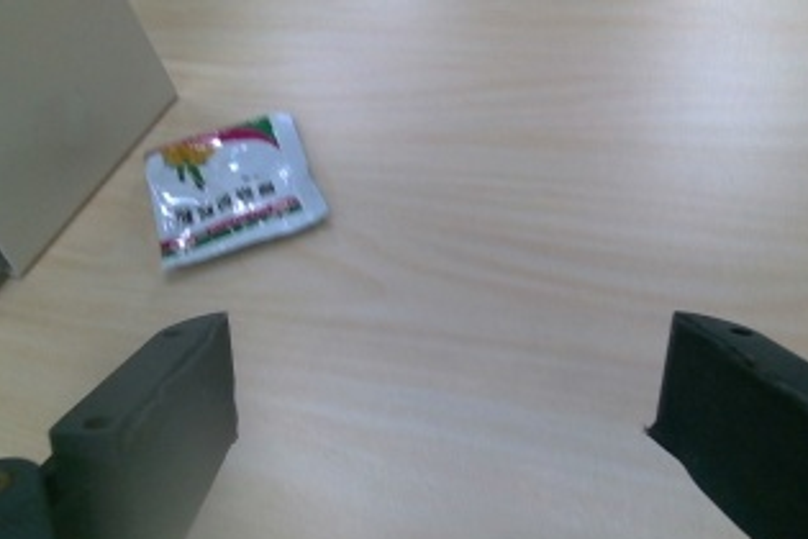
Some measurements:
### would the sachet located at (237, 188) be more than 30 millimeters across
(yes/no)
Yes.

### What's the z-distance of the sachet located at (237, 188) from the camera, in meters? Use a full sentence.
The distance from the camera to the sachet located at (237, 188) is 0.233 meters.

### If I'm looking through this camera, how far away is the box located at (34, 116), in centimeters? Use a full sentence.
In this image, the depth of the box located at (34, 116) is roughly 22.6 centimeters.

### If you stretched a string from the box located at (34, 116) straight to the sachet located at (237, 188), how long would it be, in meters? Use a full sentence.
distance from the box located at (34, 116) to the sachet located at (237, 188) is roughly 0.086 meters

